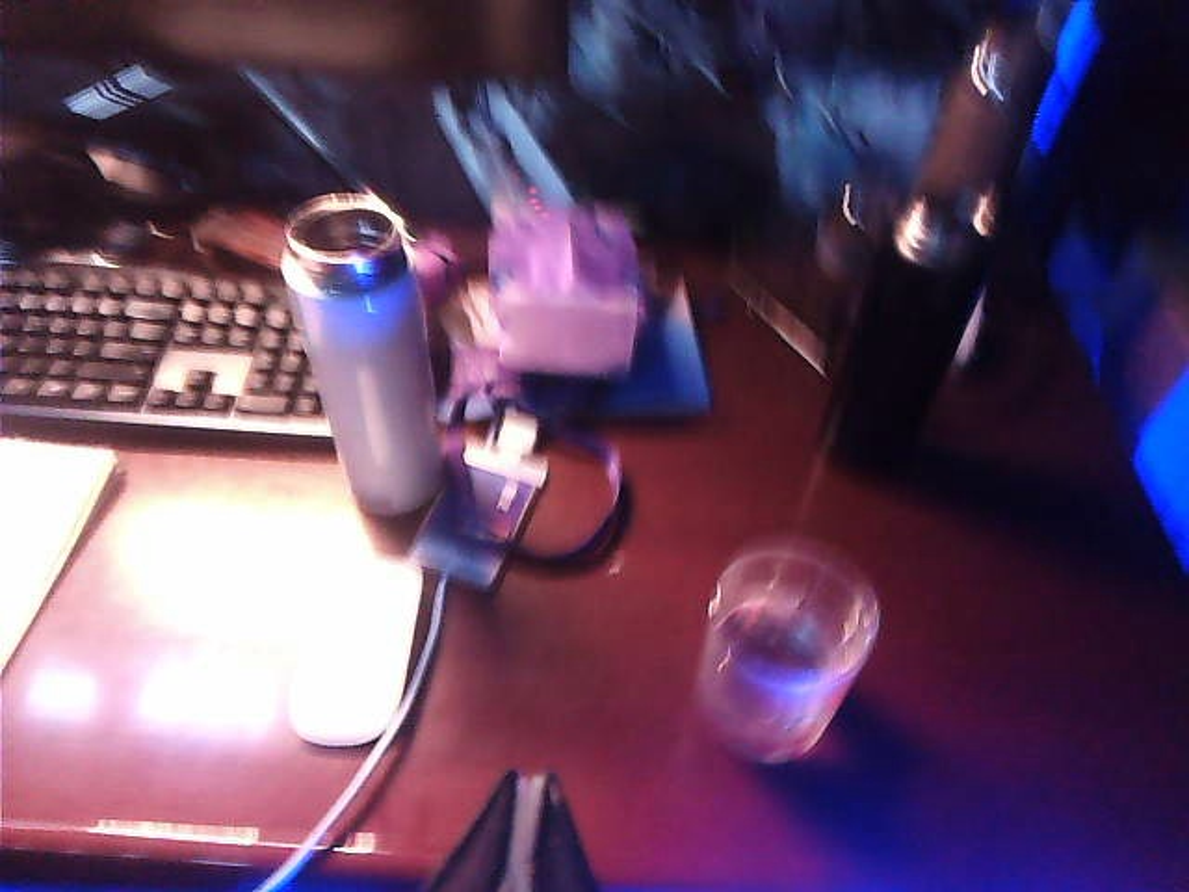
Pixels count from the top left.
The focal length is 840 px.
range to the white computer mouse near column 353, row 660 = 18.8 inches.
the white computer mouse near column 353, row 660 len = 4.2 inches.
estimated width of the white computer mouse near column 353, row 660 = 2.4 inches.
